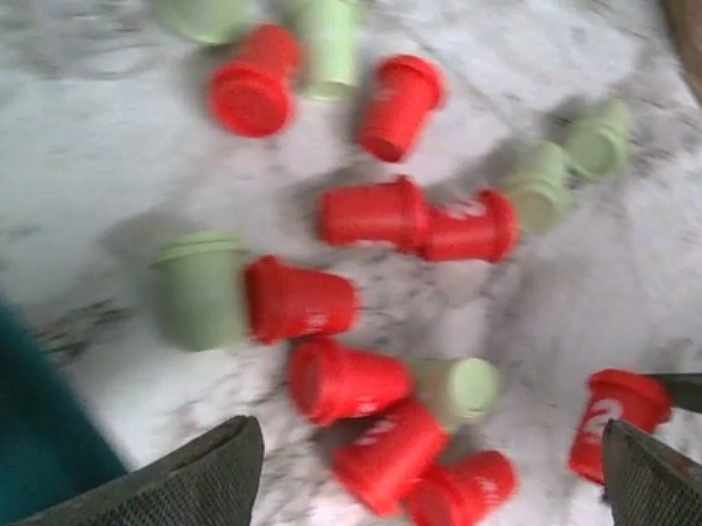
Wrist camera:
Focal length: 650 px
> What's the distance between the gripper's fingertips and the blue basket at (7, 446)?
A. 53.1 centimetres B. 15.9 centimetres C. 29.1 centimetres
B
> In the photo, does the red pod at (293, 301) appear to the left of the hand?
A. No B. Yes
B
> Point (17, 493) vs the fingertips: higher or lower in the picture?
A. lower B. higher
A
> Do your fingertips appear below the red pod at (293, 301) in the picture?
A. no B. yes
B
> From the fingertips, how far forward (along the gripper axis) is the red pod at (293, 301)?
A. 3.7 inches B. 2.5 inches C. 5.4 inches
A
